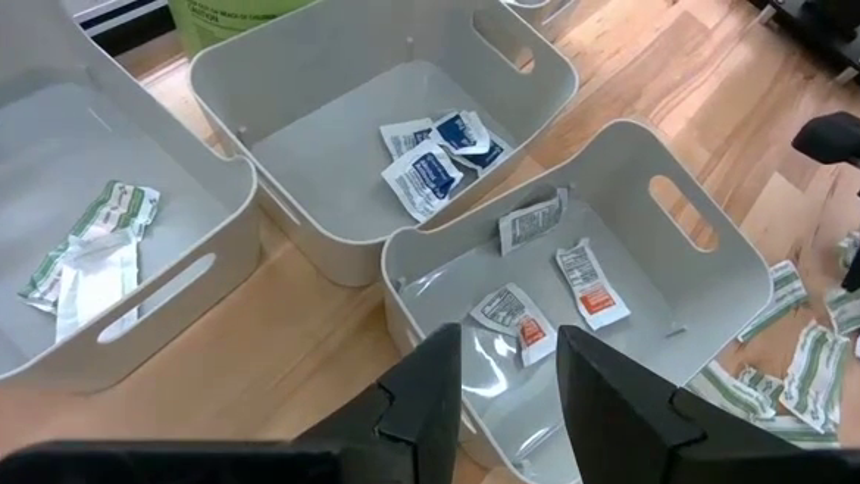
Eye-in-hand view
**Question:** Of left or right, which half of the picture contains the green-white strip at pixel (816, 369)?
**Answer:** right

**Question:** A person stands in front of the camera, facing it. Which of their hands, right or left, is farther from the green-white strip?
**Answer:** right

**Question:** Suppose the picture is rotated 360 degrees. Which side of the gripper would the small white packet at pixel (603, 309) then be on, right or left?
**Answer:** right

